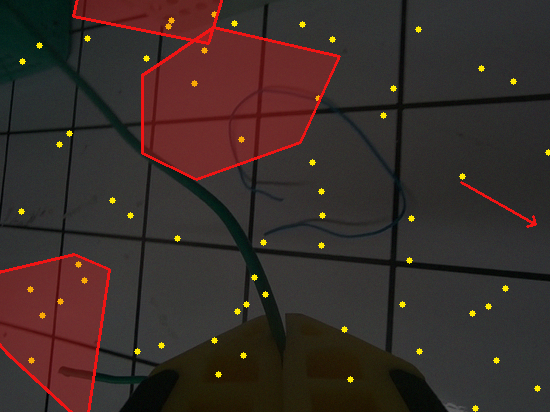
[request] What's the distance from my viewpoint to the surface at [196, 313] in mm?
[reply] 261 millimetres.
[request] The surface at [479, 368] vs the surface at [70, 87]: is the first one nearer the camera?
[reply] Yes.
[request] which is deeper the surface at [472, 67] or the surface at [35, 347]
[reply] The surface at [35, 347].
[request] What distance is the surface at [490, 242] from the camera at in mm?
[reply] 192 millimetres.
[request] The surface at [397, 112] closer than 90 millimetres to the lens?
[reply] No.
